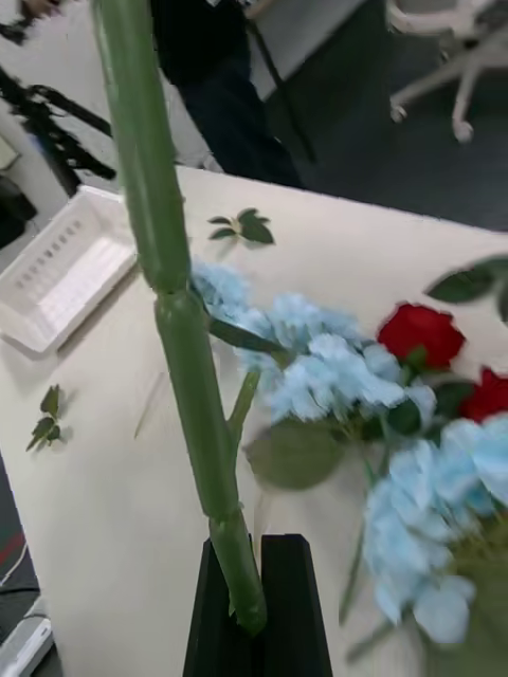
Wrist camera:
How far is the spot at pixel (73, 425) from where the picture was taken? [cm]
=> It's 71.0 cm away.
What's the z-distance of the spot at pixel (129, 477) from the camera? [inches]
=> 23.0 in or so.
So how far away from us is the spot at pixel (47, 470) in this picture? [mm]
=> It's about 683 mm away.
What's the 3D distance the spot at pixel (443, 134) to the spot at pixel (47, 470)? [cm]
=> The distance is about 189.5 cm.
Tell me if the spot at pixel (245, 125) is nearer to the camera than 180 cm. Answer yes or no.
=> Yes
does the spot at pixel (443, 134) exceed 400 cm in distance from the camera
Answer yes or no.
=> No
